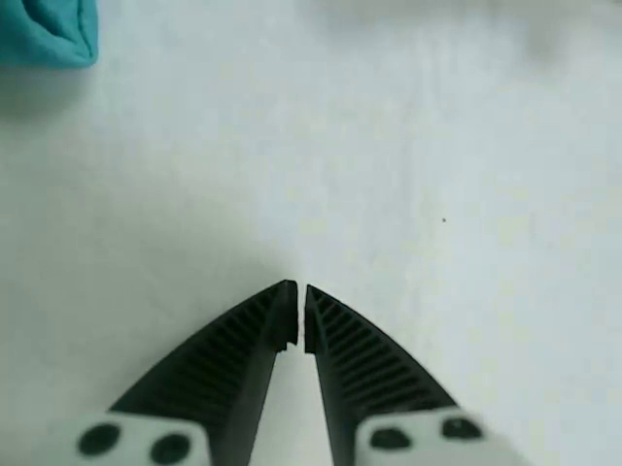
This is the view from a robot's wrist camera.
Input: farther from camera: the spot at <383, 405> than the spot at <26, 361>?
Output: Nope
Input: is the spot at <490, 349> behind the spot at <318, 309> depth-wise
Output: Yep
Input: What's the 3D distance the spot at <318, 309> to the spot at <26, 361> in cm?
Output: 8.4
